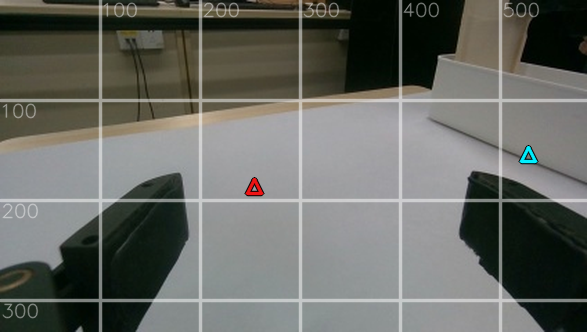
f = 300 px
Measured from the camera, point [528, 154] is 36.3cm away.
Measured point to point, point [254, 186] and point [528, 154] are 33.4cm apart.
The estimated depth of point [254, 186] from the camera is 29.6cm.
